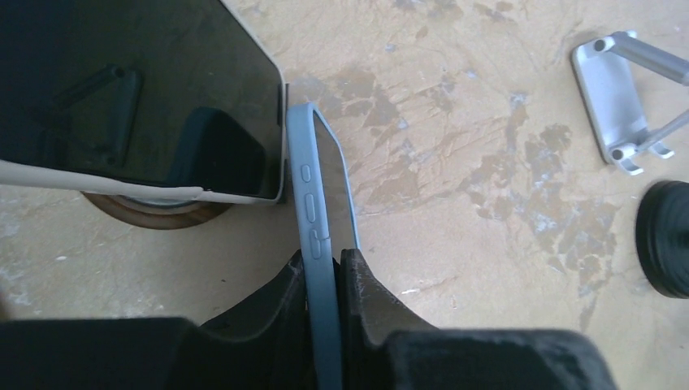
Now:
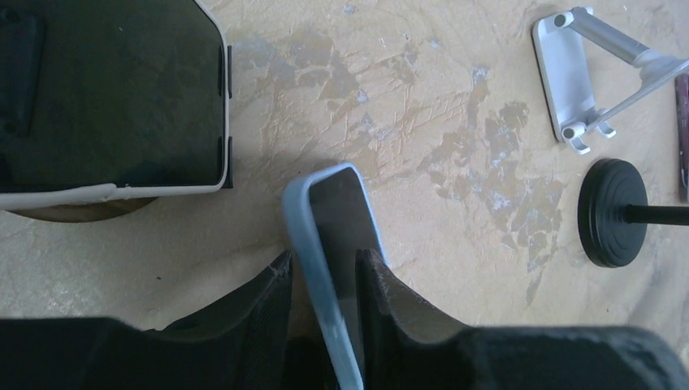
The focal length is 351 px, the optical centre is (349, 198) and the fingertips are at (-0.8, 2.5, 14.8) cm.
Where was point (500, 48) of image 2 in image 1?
[538, 75]
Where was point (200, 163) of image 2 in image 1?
[262, 179]
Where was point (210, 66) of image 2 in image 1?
[270, 101]
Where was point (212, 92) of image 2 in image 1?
[272, 122]
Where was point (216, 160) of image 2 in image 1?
[274, 178]
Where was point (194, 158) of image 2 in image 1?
[257, 175]
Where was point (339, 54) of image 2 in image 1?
[381, 86]
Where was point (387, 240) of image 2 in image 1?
[428, 256]
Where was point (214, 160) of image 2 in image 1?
[273, 178]
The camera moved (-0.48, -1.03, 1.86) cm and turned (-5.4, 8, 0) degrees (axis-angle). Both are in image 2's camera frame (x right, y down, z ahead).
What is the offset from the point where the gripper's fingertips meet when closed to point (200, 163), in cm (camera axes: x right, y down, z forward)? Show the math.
Same point in image 1: (262, 179)
Lens distortion: small
Corrected for the turn = (262, 179) rotated by (5.4, -8, 0) degrees = (207, 144)
Shift in y = 144 - 163 = -19 px
Pixels from centre = 144 - 198 = -54 px
Depth = (focal length × move down - pixels from centre × move ahead) / shift = (351 × (-1.03) - (-54) × 1.86) / (-19) = (-361.53 - (-100.44)) / (-19) = -261.09 / (-19) = 13.7 cm
Right of the camera = (x - centre x) × depth / focal length = (200 - 349) × 13.7 / 351 = -5.8 cm
Down from the camera = (y - centre y) × depth / focal length = (163 - 198) × 13.7 / 351 = -1.4 cm
Offset = (right, down, depth) - fingertips = (-5.8, -1.4, 13.7) - (-0.8, 2.5, 14.8) = (-5.0, -3.9, -1.1) cm
Would closing now pinch that exact spot? no
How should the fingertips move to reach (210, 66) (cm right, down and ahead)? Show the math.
Same point in image 1: (270, 101)
Lens distortion: small
Corrected for the turn = (270, 101) rotated by (5.4, -8, 0) degrees = (213, 59)
Shift in y = 59 - 66 = -7 px, too small to triangulate
Depth by eye ≈ 14.7 cm
Right of the camera = (x - centre x) × depth / focal length = (210 - 349) × 14.7 / 351 = -5.8 cm
Down from the camera = (y - centre y) × depth / focal length = (66 - 198) × 14.7 / 351 = -5.5 cm
Offset = (right, down, depth) - fingertips = (-5.8, -5.5, 14.7) - (-0.8, 2.5, 14.8) = (-5.0, -8.0, -0.1) cm
Would closing now pinch that exact spot? no
